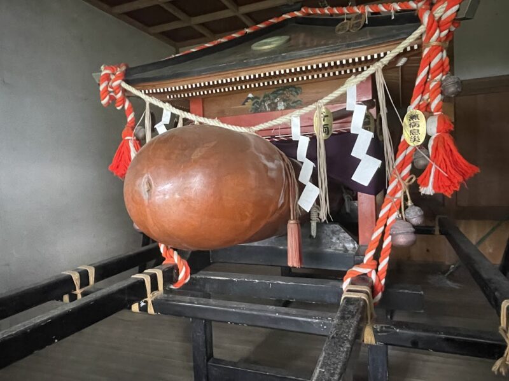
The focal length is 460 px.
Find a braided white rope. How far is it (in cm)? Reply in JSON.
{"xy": [294, 114], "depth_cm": 171.6}
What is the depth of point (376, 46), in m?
1.663
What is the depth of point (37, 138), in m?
2.997
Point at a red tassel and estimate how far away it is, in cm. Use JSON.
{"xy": [444, 160], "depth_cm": 152.1}
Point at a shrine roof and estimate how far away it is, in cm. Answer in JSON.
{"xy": [296, 46], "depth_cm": 186.4}
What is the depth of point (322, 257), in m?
2.025
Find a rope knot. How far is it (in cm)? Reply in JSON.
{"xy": [116, 90], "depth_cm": 202.7}
